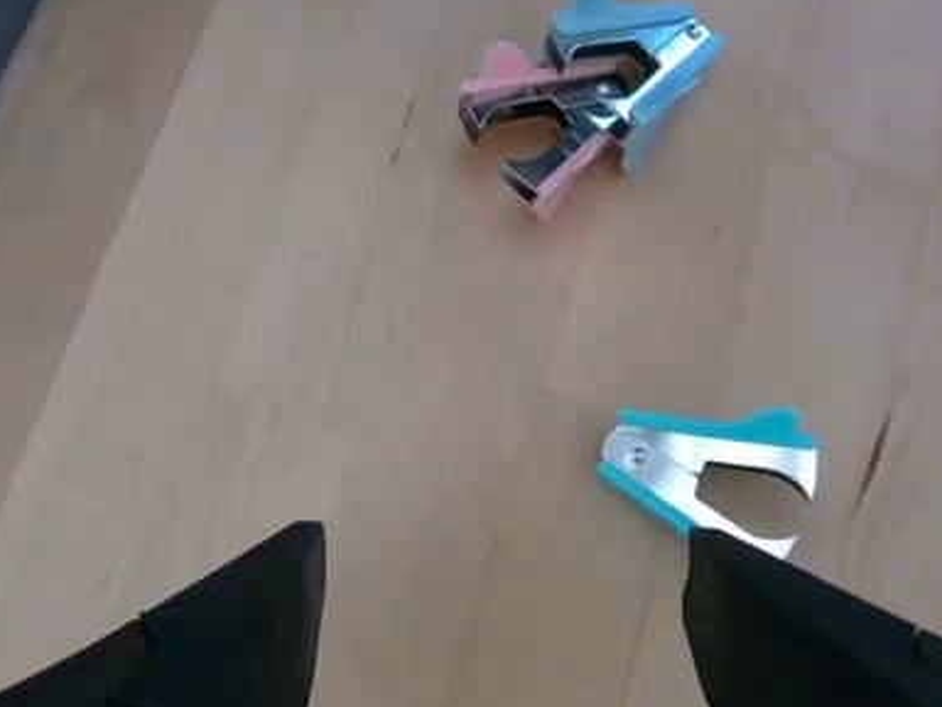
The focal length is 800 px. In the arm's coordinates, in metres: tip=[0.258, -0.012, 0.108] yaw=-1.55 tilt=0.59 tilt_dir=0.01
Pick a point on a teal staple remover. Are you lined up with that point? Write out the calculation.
Teal staple remover: at (661, 448)
Going straight down, the gripper lands at: (462, 586)
Gap right in the picture ≈ 0.054 m
Gap up in the picture ≈ 0.037 m
Picture right, in the arm's axes = (cos(yaw), sin(yaw)) = (cos(-1.55), sin(-1.55)) = (0.021, -1.000)
Picture up, in the arm's axes = (-sin(yaw), cos(yaw)) = (1.000, 0.021)
Move = gap right × picture right + gap up × picture up = 0.054 × (0.021, -1.000) + 0.037 × (1.000, 0.021) = (0.038, -0.053) m
New position = tip + move = (0.258, -0.012) + (0.038, -0.053) = (0.296, -0.065) m
Distance to move = √(0.038² + (-0.053)²) = 0.065 m
Lined up (within 0.02 m)? 0.065 ≥ 0.02, so no
